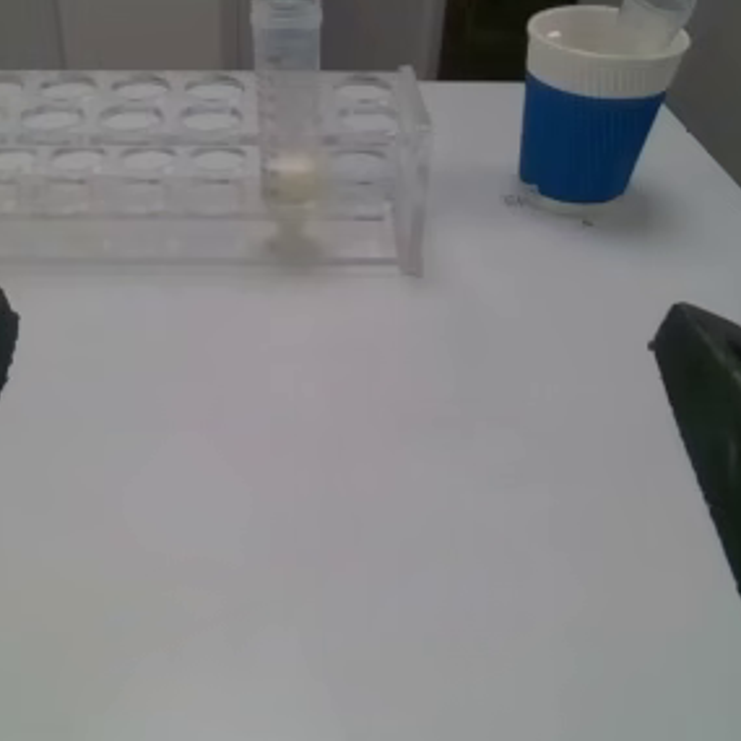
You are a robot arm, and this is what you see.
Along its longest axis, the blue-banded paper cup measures 4 inches.
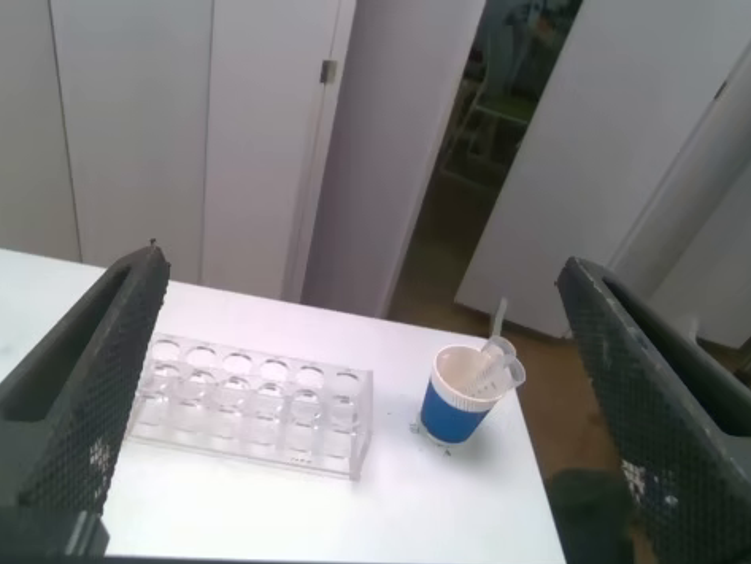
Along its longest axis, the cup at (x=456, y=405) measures 4 inches.
